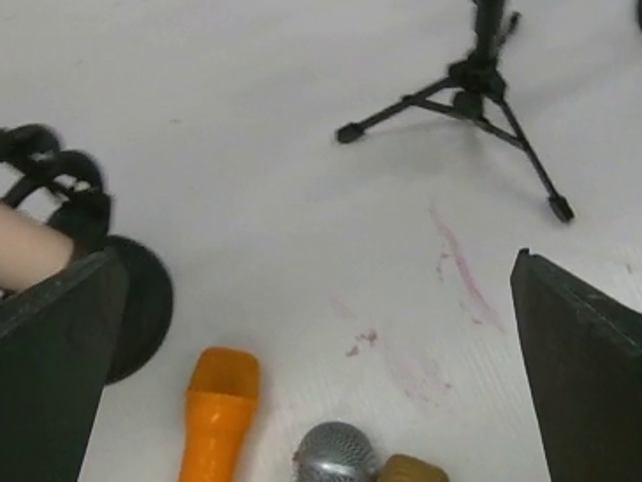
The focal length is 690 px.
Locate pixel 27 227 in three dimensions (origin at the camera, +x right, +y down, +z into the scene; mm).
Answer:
(-124, -6, 296)

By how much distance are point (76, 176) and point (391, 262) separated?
25.3cm

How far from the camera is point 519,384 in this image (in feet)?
1.505

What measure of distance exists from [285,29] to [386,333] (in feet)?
0.896

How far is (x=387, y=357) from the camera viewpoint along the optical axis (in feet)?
1.561

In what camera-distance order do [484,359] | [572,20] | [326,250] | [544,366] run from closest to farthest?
[544,366], [484,359], [326,250], [572,20]

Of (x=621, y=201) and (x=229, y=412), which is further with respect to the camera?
(x=621, y=201)

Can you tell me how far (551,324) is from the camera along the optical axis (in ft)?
0.403

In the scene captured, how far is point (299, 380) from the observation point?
47.9 centimetres

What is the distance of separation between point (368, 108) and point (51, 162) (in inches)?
11.69

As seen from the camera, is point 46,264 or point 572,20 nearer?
point 46,264

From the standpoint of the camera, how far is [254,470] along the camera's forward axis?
0.463 metres

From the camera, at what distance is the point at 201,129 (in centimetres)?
55.5

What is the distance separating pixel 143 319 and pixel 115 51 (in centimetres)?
24.6

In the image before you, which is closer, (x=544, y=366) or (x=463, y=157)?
(x=544, y=366)

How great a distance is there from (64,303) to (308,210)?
40.0 centimetres

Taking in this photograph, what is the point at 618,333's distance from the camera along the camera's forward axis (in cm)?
9.7

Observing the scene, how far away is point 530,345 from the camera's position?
0.137 m

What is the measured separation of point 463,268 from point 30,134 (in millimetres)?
303

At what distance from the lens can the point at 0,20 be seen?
0.621 metres

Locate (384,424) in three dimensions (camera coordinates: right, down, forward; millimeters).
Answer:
(42, 120, 462)

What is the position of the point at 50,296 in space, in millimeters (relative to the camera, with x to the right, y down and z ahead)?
(-46, 9, 120)

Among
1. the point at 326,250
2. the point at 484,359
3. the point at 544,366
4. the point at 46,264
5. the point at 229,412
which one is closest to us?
the point at 544,366
